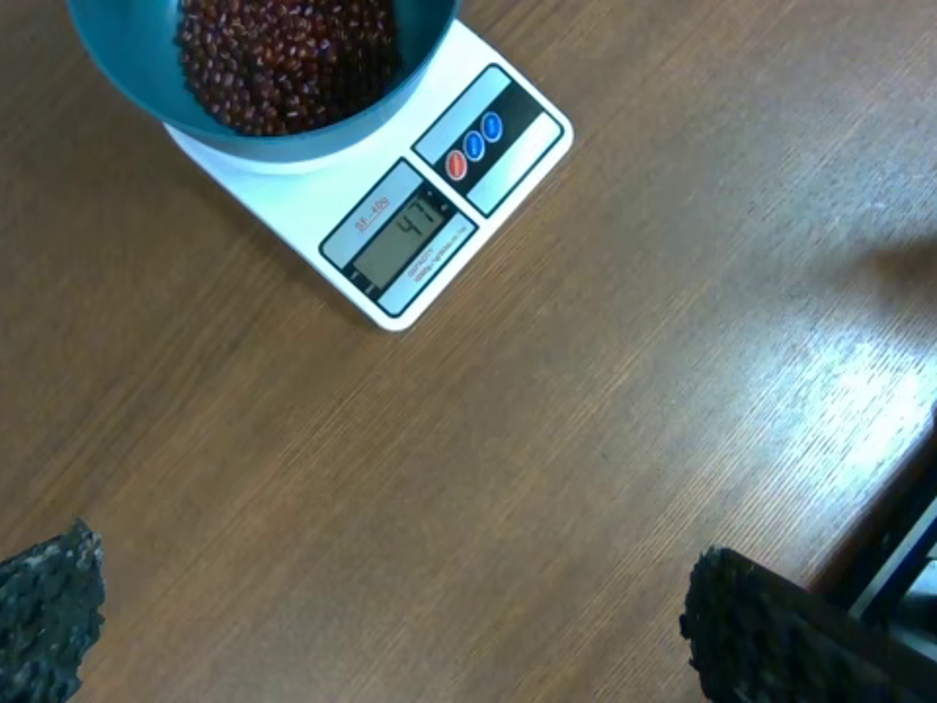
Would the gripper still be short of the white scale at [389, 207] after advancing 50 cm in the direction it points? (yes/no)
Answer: no
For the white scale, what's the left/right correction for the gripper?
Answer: left 0.8 cm
